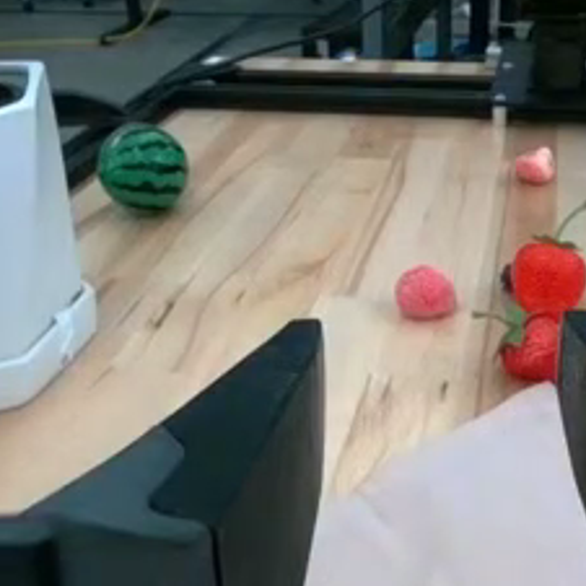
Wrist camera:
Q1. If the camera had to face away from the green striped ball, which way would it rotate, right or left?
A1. Right.

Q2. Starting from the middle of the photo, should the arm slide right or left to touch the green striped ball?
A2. Left.

